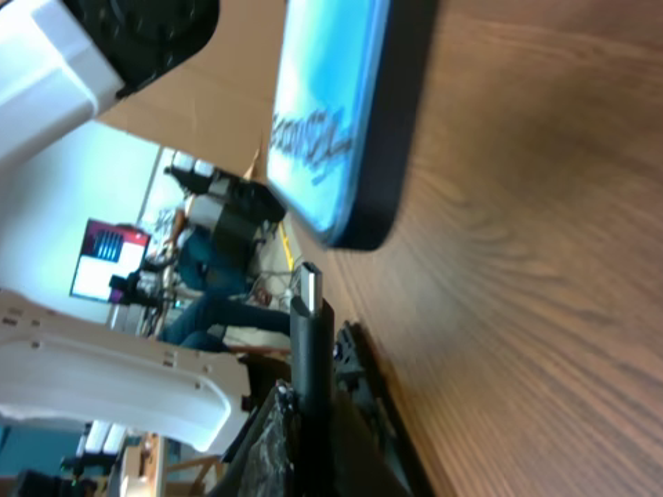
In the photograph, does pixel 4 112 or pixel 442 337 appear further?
pixel 442 337

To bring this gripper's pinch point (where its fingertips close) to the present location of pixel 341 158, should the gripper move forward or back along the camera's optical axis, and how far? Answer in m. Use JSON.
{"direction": "back", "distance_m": 0.039}

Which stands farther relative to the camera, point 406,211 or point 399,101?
point 406,211

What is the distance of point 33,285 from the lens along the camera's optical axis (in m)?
3.79

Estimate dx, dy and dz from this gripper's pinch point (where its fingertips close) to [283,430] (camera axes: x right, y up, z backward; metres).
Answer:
(-0.006, 0.005, 0.022)

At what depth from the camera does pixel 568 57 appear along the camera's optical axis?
1.227 feet

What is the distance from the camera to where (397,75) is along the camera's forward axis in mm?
50

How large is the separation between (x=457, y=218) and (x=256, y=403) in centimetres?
25.5

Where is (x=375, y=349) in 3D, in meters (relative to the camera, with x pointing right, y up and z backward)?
(0.049, -0.114, -0.504)

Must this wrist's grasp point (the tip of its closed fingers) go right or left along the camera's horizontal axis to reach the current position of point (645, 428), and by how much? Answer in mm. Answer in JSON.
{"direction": "right", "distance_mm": 176}

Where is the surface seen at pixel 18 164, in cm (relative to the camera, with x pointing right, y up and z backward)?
(-15.5, 4.2, -21.8)

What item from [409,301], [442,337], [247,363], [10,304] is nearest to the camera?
[10,304]

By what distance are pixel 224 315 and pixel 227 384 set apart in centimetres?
179.4

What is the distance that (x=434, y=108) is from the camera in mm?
536

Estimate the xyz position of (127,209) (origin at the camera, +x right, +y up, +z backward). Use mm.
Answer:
(-1729, 334, -3765)

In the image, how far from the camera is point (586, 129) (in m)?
0.34

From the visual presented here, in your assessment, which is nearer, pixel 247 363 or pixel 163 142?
pixel 247 363

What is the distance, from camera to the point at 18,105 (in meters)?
0.20

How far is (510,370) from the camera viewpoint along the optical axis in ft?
1.11

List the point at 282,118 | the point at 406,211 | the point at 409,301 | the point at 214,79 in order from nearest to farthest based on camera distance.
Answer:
the point at 282,118, the point at 409,301, the point at 406,211, the point at 214,79

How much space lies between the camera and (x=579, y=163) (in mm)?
336

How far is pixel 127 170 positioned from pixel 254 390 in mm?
3756

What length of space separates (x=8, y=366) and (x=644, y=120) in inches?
17.04

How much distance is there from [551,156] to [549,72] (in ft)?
0.28

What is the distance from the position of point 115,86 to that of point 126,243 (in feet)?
8.58

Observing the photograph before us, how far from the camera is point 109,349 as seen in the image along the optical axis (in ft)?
0.99

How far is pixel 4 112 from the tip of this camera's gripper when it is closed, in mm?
205
